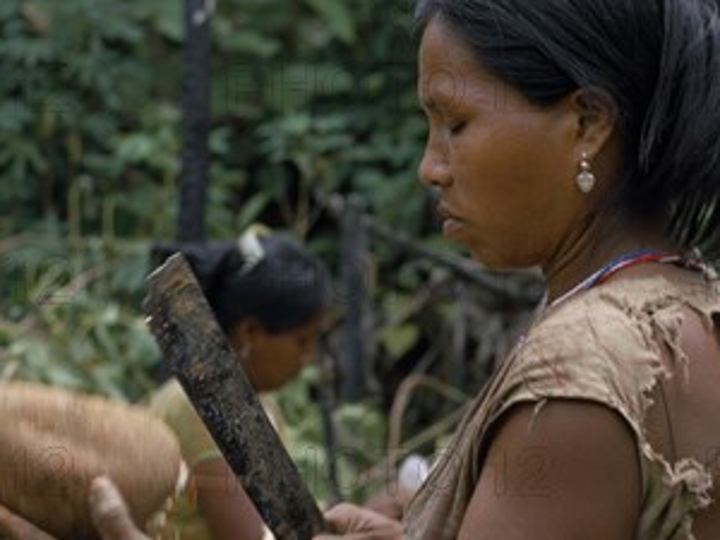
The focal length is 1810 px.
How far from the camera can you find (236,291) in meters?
3.81

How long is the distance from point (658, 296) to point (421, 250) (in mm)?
4030

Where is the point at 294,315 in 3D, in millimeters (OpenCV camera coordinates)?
(-138, 96, 3808)

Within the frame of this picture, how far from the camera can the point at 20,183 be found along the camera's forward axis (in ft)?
24.1

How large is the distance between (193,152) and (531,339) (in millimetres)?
3155

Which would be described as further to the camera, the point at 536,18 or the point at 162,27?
the point at 162,27

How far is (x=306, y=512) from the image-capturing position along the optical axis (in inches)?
85.6

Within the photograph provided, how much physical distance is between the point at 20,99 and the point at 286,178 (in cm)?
113

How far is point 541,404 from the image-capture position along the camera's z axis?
64.3 inches

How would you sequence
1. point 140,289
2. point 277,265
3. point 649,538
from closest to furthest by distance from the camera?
point 649,538, point 277,265, point 140,289

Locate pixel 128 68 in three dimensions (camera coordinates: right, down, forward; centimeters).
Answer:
(-94, -82, 745)

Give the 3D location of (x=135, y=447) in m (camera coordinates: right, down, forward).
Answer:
(-0.24, 0.19, 1.91)

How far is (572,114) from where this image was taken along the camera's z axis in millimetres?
1760

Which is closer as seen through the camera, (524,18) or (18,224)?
(524,18)

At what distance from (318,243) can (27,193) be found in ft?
3.89

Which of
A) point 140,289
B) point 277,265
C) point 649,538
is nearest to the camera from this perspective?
point 649,538

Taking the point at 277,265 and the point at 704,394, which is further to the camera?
the point at 277,265

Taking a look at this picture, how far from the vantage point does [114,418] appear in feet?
6.34

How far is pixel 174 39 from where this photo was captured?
7744 millimetres

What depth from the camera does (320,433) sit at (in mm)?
6023

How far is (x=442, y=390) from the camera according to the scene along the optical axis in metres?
6.13

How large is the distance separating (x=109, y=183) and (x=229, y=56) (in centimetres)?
81

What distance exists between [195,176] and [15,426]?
2.91 metres
